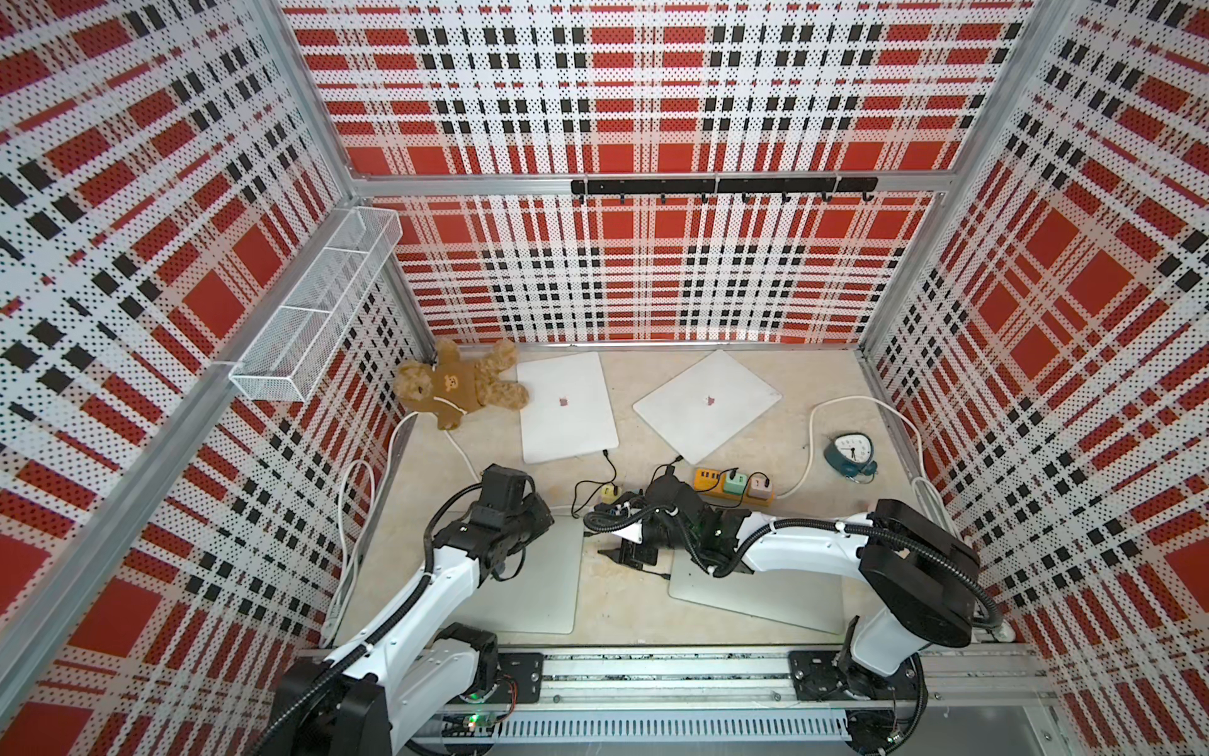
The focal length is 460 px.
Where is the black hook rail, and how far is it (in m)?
(664, 188), 0.897 m
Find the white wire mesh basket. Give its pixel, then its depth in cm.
(286, 360), 69.5 cm
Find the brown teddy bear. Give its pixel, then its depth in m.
(450, 386), 1.047 m
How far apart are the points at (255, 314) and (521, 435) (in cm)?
52.2
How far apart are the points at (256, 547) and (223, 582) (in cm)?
6.4
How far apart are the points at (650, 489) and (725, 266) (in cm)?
64.3
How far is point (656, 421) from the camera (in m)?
1.08
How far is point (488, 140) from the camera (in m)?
0.86
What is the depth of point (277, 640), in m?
0.73
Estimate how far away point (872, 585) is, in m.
0.45
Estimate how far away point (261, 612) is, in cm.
70.6
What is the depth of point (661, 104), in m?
0.82
